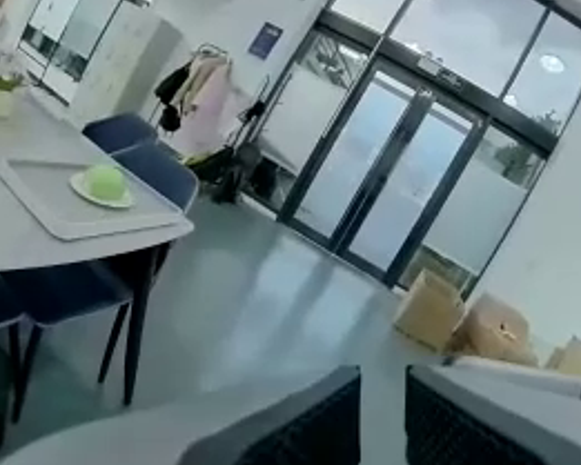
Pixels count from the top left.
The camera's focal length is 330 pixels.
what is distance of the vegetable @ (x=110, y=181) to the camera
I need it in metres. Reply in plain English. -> I'd say 0.74 m.
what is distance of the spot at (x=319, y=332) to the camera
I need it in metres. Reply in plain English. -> I'd say 2.30 m.
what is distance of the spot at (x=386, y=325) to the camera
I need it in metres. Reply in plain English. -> I'd say 2.83 m.
